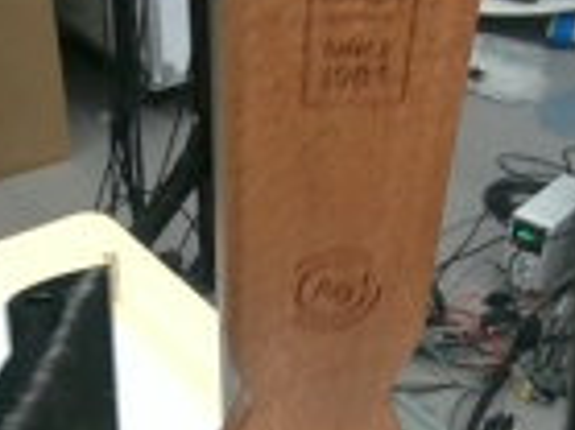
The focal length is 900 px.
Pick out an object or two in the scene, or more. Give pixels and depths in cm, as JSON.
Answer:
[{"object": "spatula", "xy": [337, 427], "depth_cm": 12.0}]

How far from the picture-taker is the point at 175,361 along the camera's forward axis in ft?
1.872

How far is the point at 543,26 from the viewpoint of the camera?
2792mm

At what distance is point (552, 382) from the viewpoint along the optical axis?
147.4cm

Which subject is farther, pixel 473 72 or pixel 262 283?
pixel 473 72

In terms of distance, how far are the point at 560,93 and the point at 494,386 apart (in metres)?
1.286

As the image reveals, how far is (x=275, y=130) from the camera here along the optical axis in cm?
9.6

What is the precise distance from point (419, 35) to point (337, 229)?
0.077ft

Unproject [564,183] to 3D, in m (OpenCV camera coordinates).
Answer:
(0.526, -0.055, 1.750)

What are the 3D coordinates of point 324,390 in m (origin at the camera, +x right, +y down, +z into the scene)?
(0.005, 0.023, 0.116)

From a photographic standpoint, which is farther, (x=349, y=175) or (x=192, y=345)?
(x=192, y=345)

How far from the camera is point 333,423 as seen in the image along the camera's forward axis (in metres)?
0.120

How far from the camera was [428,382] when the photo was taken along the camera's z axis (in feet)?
4.975

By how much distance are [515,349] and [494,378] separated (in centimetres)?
8.3

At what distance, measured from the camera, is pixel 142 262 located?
0.678m

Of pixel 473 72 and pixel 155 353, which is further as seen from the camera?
pixel 473 72

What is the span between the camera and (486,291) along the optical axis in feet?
5.648

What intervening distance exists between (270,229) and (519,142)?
7.315 ft
